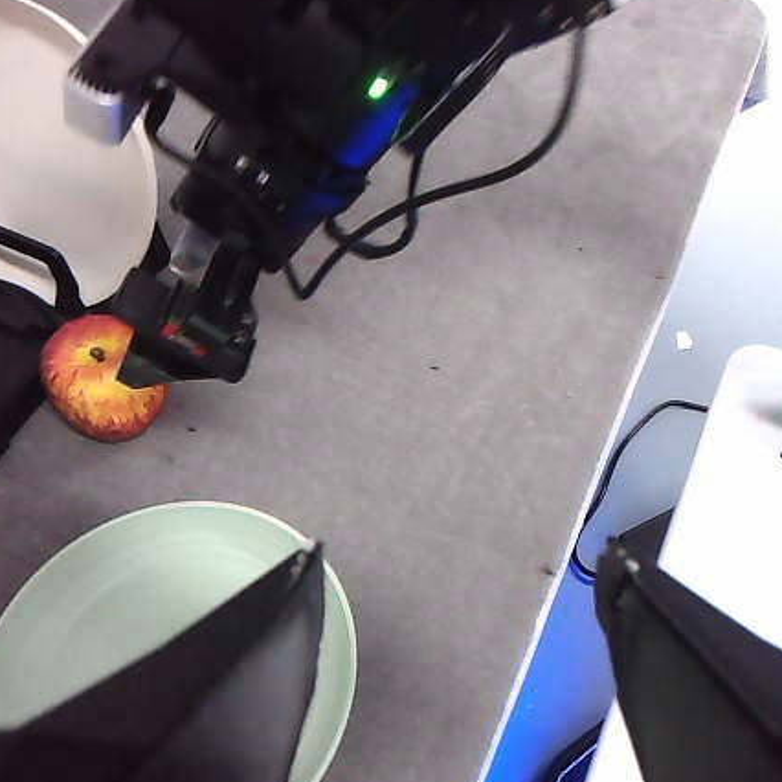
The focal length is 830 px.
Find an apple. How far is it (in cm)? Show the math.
Pixel: (85, 353)
Edge pixels: (66, 323), (133, 437)
Span in the image = sqrt((133 - 66)^2 + (437 - 323)^2) = 132 px
Actual span ≈ 8.0 cm
Depth = focal length * actual span / span in the image = 830 * 8.0 / 132 = 50.3 cm
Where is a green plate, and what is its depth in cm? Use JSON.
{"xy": [149, 571], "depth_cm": 49.3}
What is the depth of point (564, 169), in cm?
68.4
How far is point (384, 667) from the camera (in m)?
0.47
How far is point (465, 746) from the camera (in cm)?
44.9
